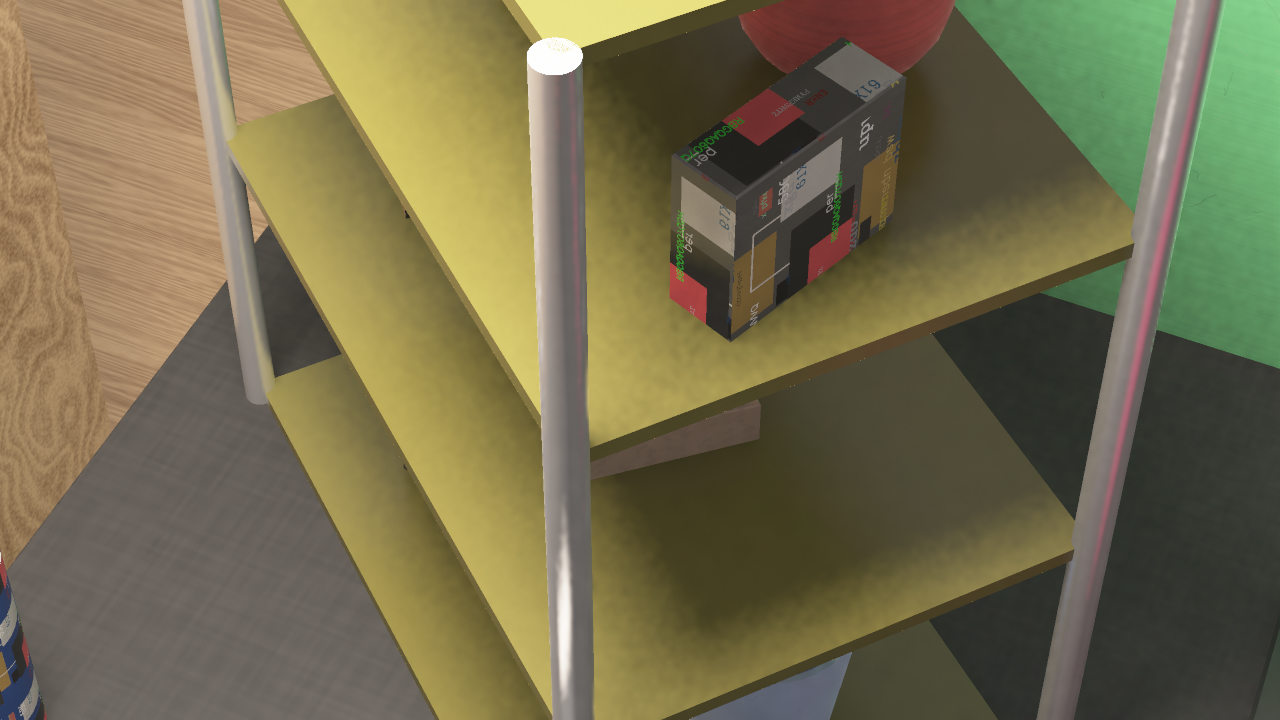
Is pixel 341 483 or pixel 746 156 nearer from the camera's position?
pixel 746 156

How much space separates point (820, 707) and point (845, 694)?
0.080m

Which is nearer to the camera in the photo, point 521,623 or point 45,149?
point 521,623

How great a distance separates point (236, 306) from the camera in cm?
135.1

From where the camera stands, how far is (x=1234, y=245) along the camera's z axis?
1376 mm

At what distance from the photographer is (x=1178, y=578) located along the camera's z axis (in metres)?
1.332

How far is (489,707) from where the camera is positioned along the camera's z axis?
127.2 centimetres

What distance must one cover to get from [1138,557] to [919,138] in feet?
1.312

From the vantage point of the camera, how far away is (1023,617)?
1316 millimetres

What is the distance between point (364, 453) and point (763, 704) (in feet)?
0.961

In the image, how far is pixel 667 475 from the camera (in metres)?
1.134

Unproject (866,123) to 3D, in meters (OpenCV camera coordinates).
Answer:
(0.077, -0.080, 0.927)

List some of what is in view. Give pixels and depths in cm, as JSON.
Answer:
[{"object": "box", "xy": [784, 187], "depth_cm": 91.0}]

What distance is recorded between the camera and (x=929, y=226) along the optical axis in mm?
981

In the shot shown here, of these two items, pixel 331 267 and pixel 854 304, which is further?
pixel 331 267

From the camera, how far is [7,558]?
6.257 ft

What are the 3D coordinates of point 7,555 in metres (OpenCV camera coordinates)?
(-0.441, 0.136, 1.906)

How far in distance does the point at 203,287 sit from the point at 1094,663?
150.4 centimetres
